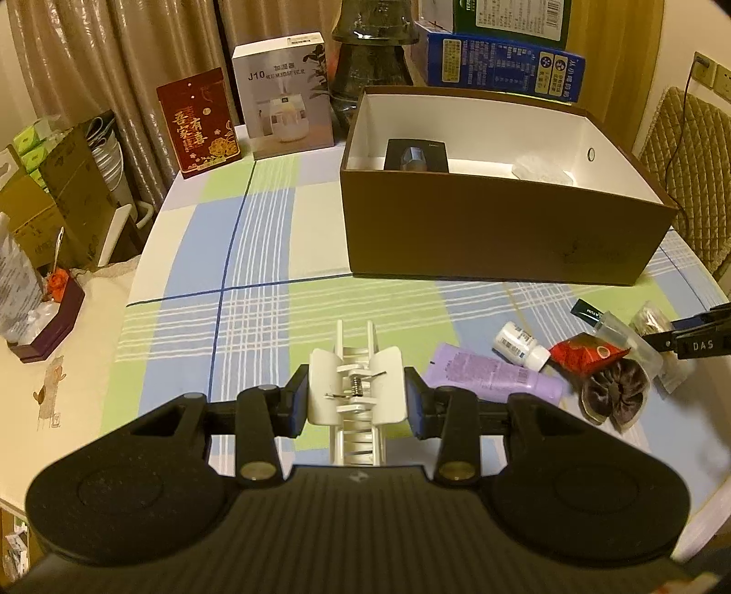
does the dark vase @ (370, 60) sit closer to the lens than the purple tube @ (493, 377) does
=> nope
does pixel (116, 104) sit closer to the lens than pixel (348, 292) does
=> nope
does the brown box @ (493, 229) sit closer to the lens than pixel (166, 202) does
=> yep
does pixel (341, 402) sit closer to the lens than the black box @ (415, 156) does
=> yep
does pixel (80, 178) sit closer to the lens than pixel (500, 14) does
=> nope
